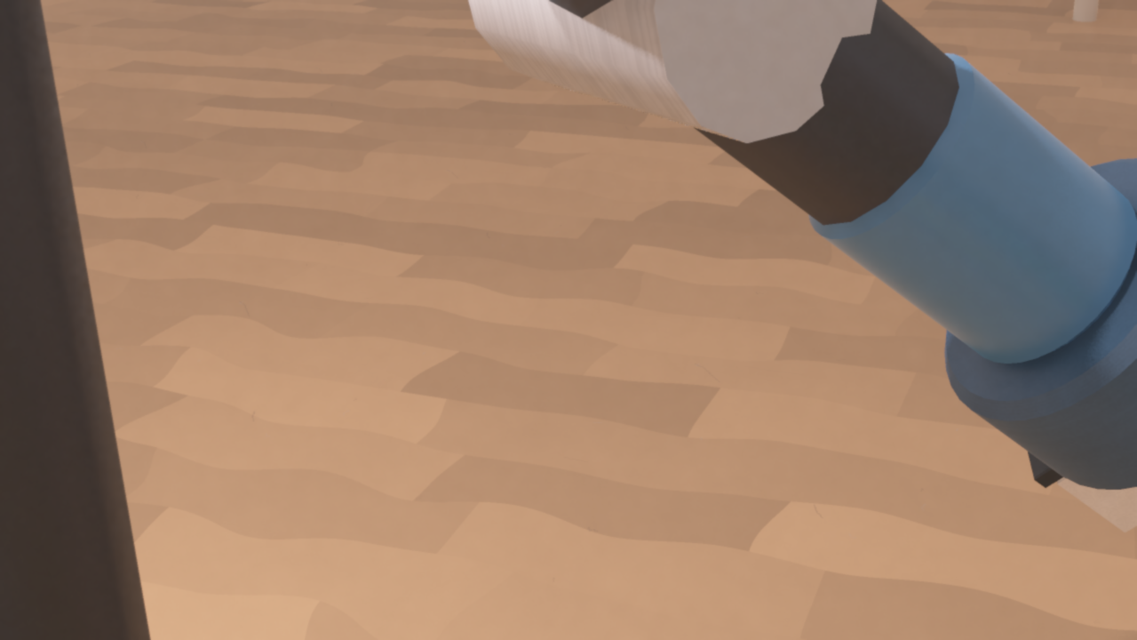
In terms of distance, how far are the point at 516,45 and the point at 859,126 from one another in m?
0.082

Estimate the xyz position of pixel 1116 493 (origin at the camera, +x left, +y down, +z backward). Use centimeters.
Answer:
(-15.9, 5.0, -41.2)

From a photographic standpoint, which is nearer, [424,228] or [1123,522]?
[1123,522]

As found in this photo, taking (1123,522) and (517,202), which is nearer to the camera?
(1123,522)

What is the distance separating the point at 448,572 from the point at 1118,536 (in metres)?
0.313

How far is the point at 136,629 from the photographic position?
0.553 ft

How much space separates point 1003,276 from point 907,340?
54.5cm

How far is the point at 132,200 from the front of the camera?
117.8 cm

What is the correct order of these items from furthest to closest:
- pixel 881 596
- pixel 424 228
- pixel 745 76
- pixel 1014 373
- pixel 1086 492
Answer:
1. pixel 424 228
2. pixel 881 596
3. pixel 1086 492
4. pixel 1014 373
5. pixel 745 76

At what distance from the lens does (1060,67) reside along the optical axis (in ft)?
5.052

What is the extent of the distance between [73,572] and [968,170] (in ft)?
0.782

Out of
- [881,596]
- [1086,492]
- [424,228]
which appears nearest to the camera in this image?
[1086,492]

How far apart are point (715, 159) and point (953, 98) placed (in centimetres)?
92.1

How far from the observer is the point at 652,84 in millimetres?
298

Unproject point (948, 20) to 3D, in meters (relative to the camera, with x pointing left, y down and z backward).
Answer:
(-0.478, -0.378, -1.790)

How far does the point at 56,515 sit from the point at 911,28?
0.812 ft

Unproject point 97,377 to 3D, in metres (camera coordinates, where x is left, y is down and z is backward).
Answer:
(0.053, 0.006, -0.159)

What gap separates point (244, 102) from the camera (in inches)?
58.20

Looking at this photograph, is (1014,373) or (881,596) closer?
(1014,373)

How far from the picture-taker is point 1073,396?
35.1 cm

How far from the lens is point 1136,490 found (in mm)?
411

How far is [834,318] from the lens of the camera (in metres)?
0.912

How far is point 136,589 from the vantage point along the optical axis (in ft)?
0.560
